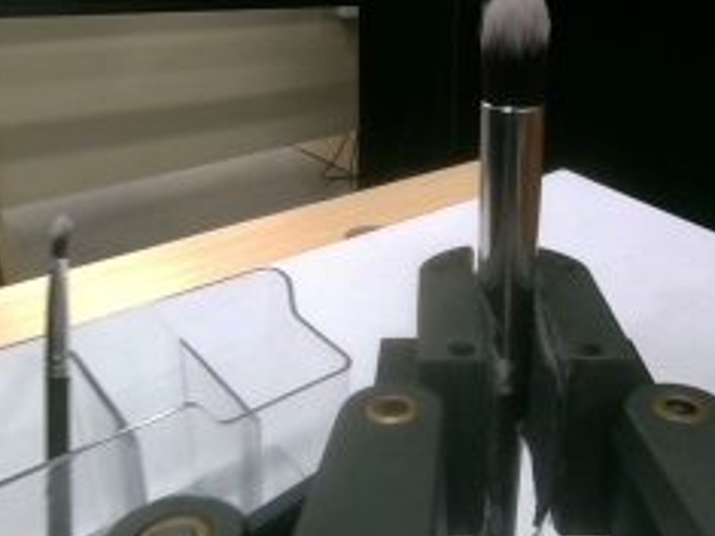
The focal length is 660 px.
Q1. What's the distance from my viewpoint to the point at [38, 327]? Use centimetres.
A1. Roughly 44.0 cm.

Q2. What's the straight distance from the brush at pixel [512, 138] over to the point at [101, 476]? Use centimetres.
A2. Best guess: 17.0 cm.

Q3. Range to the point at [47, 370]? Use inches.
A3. Estimated at 9.1 in.

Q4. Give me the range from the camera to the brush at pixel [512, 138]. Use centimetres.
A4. Looks like 8.1 cm.

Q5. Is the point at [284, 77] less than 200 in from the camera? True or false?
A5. True.

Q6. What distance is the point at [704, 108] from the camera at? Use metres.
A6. I'd say 1.069 m.

